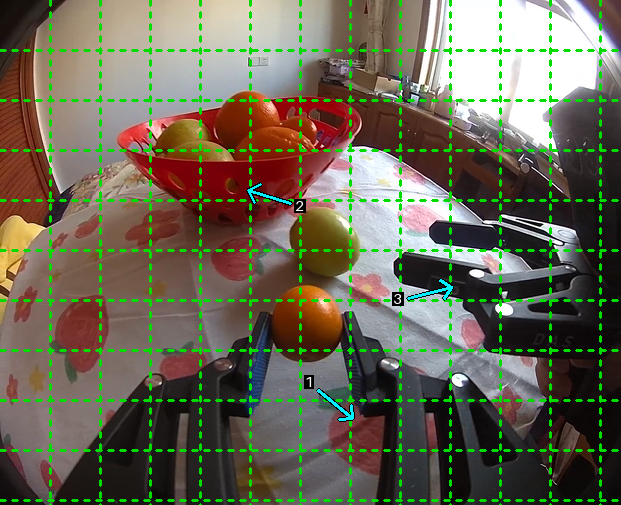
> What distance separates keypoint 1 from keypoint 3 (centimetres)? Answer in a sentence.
It comes to 9.4 cm.
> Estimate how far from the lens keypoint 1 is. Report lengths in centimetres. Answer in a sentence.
It's about 11.7 cm away.
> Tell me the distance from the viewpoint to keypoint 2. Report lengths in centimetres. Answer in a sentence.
It's roughly 16.1 cm from the lens.
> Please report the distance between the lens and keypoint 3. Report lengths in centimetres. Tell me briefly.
About 10.1 cm from the camera.
